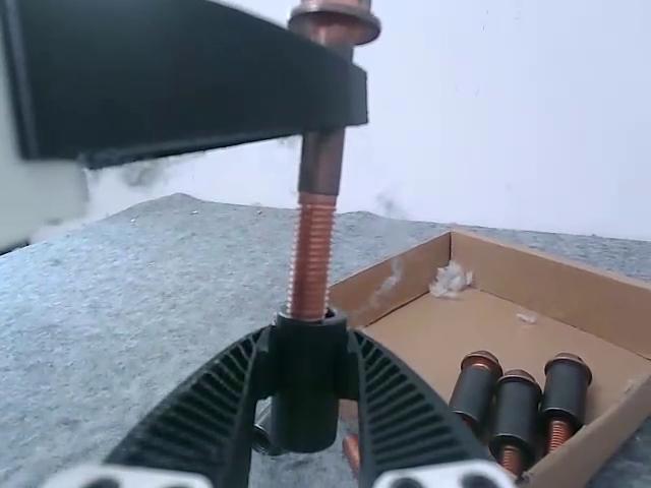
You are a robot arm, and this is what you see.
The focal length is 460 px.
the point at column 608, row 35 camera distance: 34.2 cm
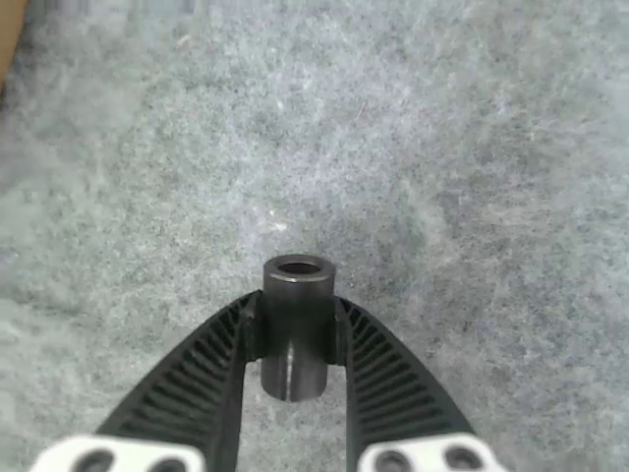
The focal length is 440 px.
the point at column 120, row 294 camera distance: 14.3 cm
